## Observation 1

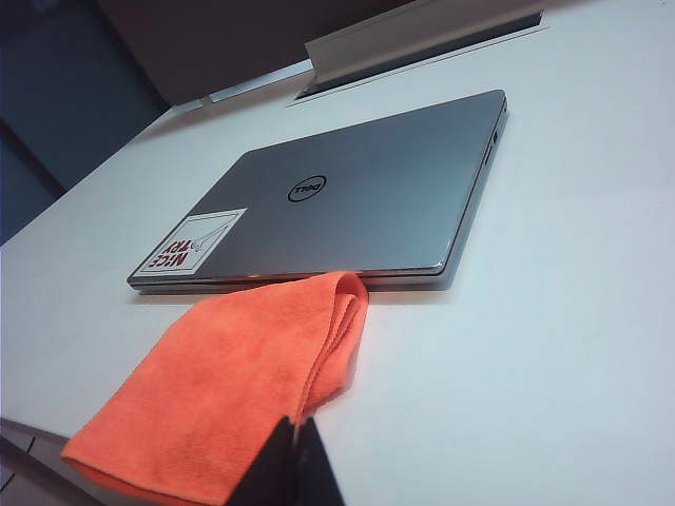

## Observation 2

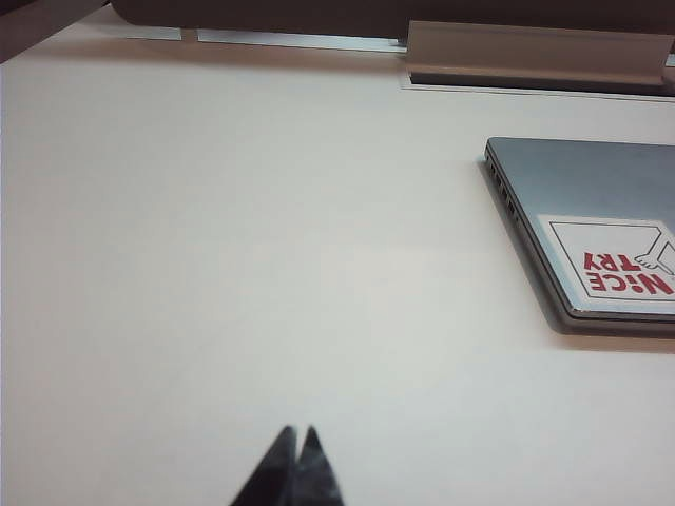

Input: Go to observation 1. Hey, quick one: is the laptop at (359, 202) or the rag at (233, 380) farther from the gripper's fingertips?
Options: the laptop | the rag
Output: the laptop
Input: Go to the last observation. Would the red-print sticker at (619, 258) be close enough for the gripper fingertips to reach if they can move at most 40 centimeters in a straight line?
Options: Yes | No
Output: Yes
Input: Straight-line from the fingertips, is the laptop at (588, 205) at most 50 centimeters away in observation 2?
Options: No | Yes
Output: Yes
